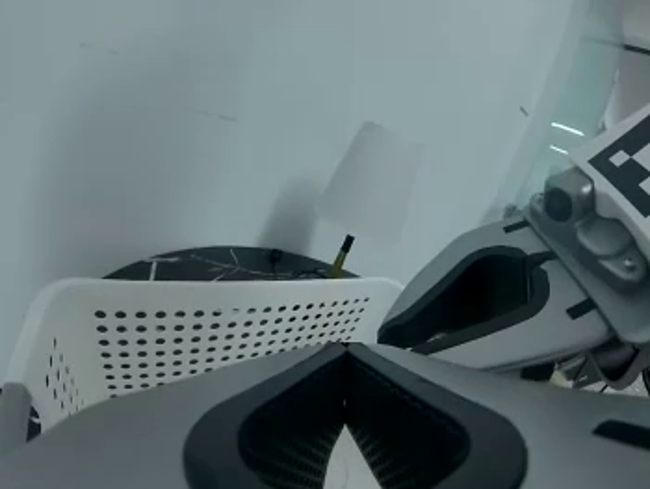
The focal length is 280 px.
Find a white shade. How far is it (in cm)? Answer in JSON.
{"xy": [368, 194], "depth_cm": 43.1}
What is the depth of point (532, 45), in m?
0.854
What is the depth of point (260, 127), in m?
0.564
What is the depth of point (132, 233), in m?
0.498
